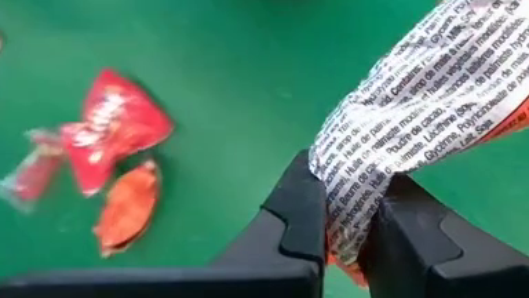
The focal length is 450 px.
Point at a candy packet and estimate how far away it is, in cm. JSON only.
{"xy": [21, 186], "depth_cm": 36.0}
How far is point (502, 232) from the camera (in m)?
0.283
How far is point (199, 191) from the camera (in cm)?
33.2
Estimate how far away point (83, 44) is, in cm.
37.6
